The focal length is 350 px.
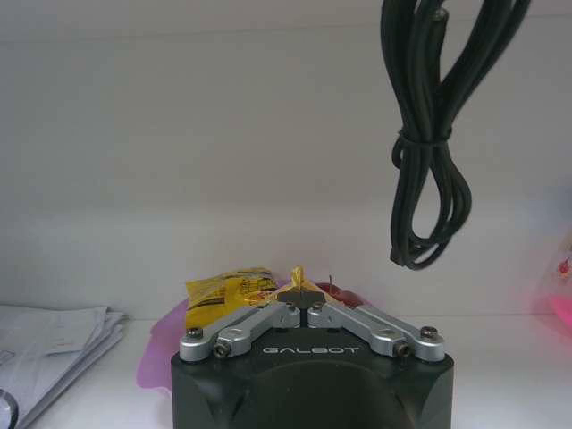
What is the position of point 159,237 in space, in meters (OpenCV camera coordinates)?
(-0.144, 0.023, 0.414)

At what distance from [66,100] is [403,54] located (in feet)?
1.285

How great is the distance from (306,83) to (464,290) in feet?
0.980

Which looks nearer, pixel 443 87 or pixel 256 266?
pixel 443 87

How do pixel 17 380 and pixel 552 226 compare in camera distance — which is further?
pixel 552 226

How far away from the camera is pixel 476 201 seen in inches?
15.11

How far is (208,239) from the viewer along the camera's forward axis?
41.1 cm

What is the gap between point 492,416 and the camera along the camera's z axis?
27.9 cm

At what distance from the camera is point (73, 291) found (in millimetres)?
438

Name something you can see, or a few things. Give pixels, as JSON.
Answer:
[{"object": "yellow wrapper", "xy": [296, 273]}]

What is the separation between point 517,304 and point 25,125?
60.2 cm

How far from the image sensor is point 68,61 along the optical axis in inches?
14.47

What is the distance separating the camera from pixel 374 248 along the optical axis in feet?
1.323

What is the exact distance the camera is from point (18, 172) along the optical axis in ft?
1.322

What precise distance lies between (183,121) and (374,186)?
0.219 metres

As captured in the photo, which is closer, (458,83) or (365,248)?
(458,83)

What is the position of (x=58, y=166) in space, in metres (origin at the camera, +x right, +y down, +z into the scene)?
(-0.256, -0.059, 0.399)

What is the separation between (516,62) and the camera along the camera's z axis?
34.6 cm
